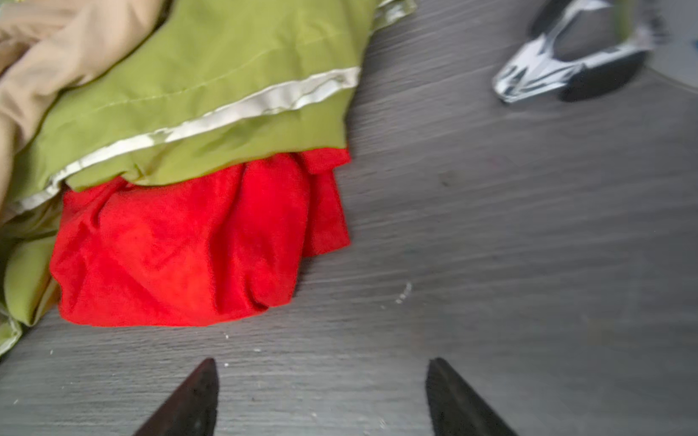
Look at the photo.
[request] Which one is more distant from the lens: the spot at pixel <208, 433> or the spot at pixel <166, 14>?
[reply] The spot at pixel <166, 14>.
[request] If you measured straight from the red cloth at <196, 243> to the spot at pixel <258, 323> with a ruler, what would you get? Answer in centimetres.
[reply] Around 5.7 centimeters.
[request] How far is it from the spot at pixel <23, 161> over to the spot at pixel <570, 13>? Answer in centimetres.
[reply] Around 27.1 centimeters.
